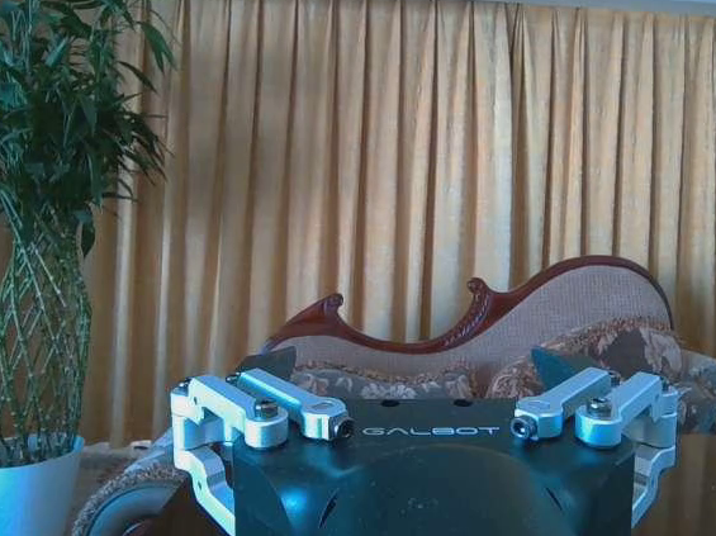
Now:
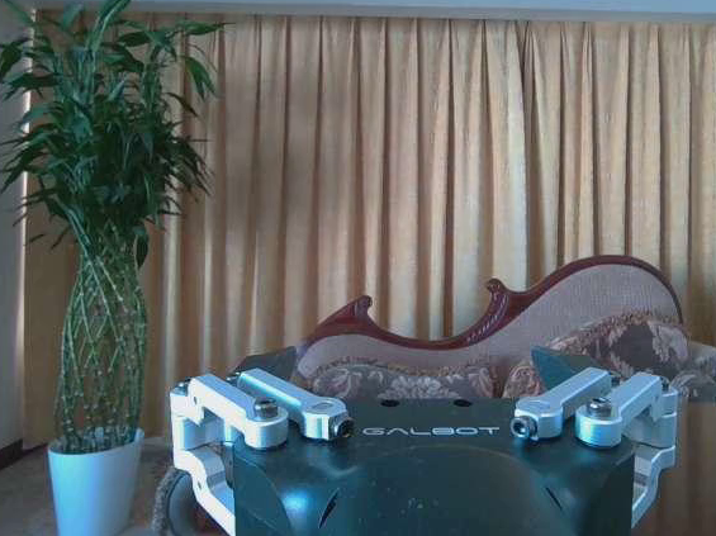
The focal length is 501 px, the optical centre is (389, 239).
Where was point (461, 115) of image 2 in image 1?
[446, 102]
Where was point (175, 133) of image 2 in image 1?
[127, 108]
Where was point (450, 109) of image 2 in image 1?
[434, 95]
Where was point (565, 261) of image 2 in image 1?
[551, 261]
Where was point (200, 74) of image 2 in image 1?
[159, 43]
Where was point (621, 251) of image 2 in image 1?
[609, 252]
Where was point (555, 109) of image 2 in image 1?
[545, 99]
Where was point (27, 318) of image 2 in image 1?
out of view
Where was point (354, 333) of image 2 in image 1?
[322, 335]
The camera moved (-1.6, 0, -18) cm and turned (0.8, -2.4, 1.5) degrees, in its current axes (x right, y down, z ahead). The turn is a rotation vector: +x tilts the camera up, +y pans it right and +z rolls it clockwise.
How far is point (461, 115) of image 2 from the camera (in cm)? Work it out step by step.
In image 1: (446, 102)
Lens distortion: small
Corrected for the turn = (446, 102) rotated by (-0.8, 2.4, -1.5) degrees = (464, 107)
Shift in y = 107 - 115 = -8 px, too small to triangulate
Depth: about 269.0 cm
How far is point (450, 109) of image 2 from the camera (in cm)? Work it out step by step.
In image 1: (434, 95)
Lens distortion: small
Corrected for the turn = (434, 95) rotated by (-0.8, 2.4, -1.5) degrees = (451, 101)
Shift in y = 101 - 109 = -8 px, too small to triangulate
Depth: about 269.8 cm
